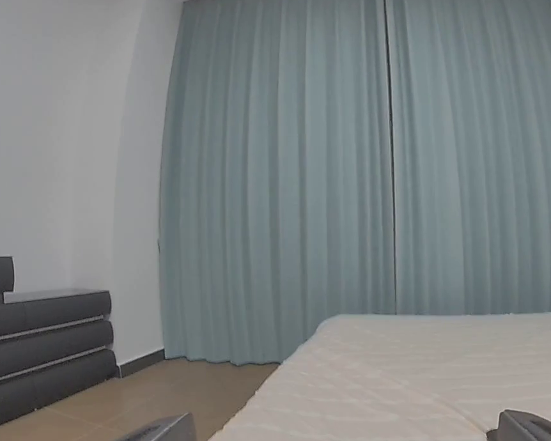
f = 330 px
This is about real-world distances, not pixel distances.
Kindly provide the distance between the spot at (x=112, y=7) and the spot at (x=400, y=159). Roughly is fine.
2.4 meters
I need the actual distance from the spot at (x=225, y=220) to the spot at (x=179, y=15), not the on-screen one. Roughly is fine.
1.8 meters
Need the farther of the spot at (x=206, y=47) and the spot at (x=400, y=159) from the camera.
the spot at (x=206, y=47)
What's the depth of the spot at (x=179, y=15) in this frame? Roughly is fine.
2.6 meters
The spot at (x=372, y=207) is it farther from camera than the spot at (x=112, y=7)? Reply YES or NO.
NO
depth of the spot at (x=225, y=220)
Roughly is fine.
2.2 meters
How much distance lies between the spot at (x=372, y=207) and the spot at (x=521, y=339), point to point? Roughly is fine.
1.2 meters
0.4 meters: is the spot at (x=521, y=339) farther than that from the camera? Reply YES or NO.
YES
